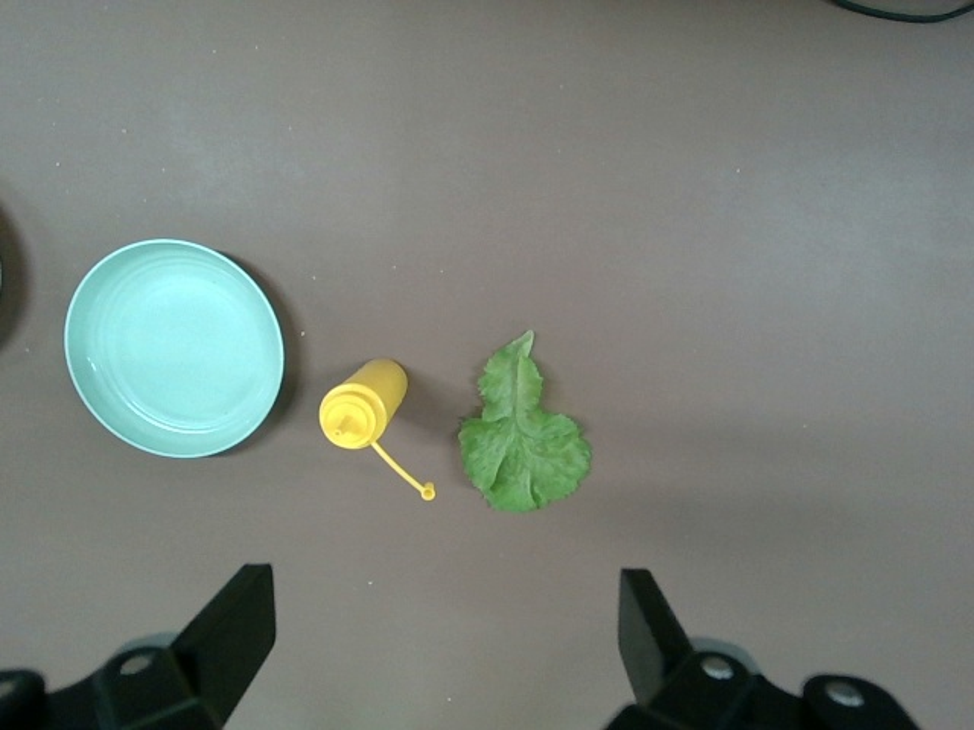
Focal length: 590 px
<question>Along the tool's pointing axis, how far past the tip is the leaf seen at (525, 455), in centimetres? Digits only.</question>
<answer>38.2</answer>
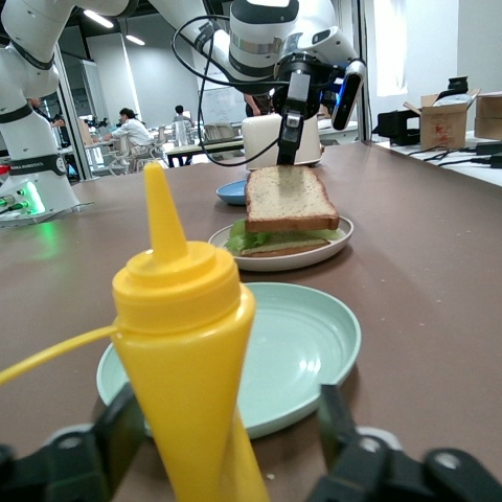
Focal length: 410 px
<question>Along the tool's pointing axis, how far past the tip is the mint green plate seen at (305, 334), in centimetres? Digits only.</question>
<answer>17.3</answer>
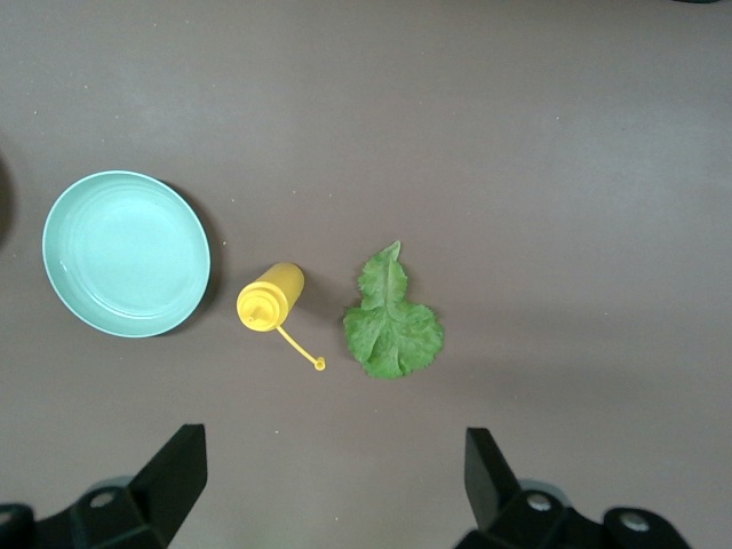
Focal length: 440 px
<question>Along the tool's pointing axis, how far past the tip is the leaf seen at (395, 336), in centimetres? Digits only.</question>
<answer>37.7</answer>
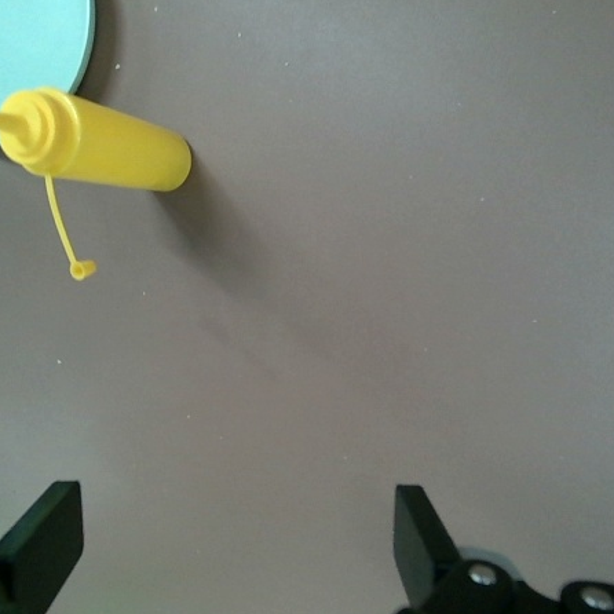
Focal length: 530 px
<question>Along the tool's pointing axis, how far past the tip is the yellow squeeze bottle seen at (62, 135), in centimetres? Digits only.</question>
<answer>13.0</answer>
